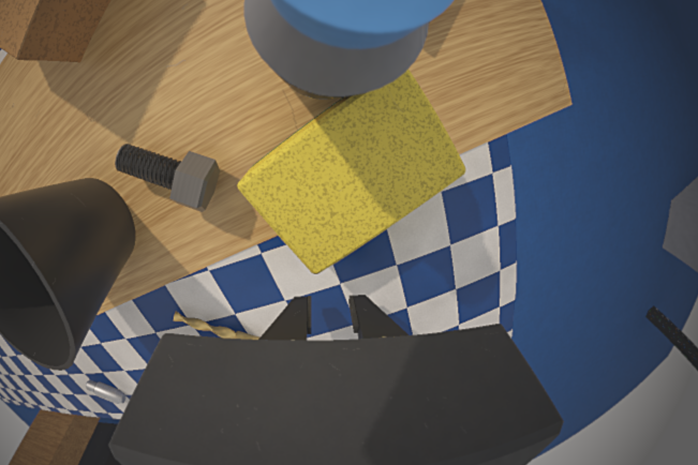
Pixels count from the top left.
the bolt seen at column 161, row 171 relative offset (hand frame)	8 centimeters to the left / 7 centimeters up / 0 centimeters back
distance camera to the plug seen at column 106, row 391	22 centimeters
the box seen at column 57, row 15 lateral position vs fingertips	13 centimeters to the left
